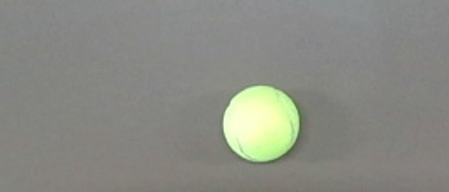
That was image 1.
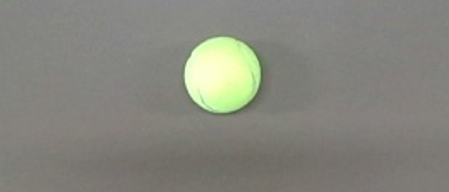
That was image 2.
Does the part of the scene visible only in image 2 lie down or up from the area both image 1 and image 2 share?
down
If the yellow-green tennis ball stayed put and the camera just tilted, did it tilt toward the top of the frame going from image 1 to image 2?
no
